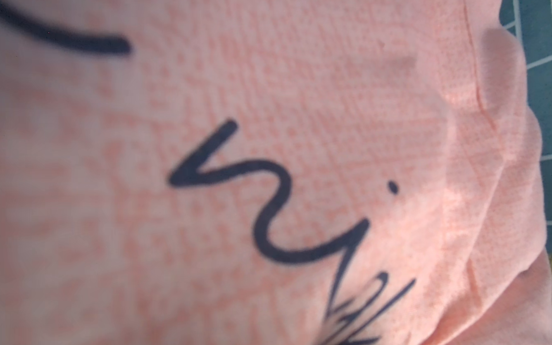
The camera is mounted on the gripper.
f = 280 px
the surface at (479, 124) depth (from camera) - 3.9 inches
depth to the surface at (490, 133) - 3.8 inches
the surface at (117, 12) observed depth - 2.4 inches
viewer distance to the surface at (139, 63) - 2.4 inches
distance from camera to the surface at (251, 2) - 2.6 inches
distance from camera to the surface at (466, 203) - 3.5 inches
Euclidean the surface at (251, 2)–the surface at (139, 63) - 1.0 inches
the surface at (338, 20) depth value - 2.9 inches
